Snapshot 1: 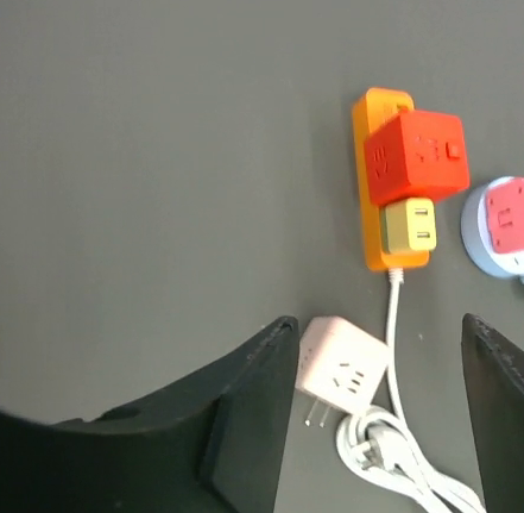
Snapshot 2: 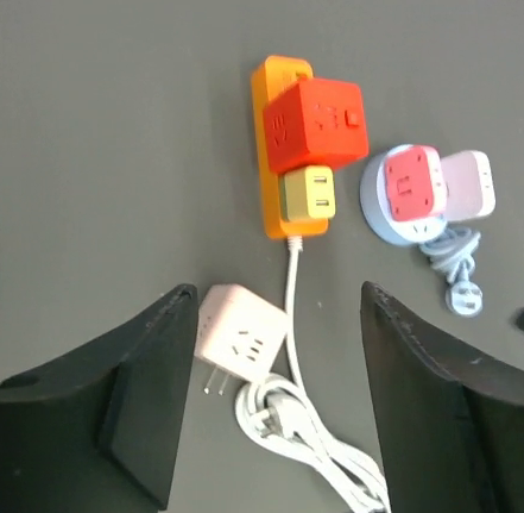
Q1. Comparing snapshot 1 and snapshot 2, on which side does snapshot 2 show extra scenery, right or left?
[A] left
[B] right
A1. B

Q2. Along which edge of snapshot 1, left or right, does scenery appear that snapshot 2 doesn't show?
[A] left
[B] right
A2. A

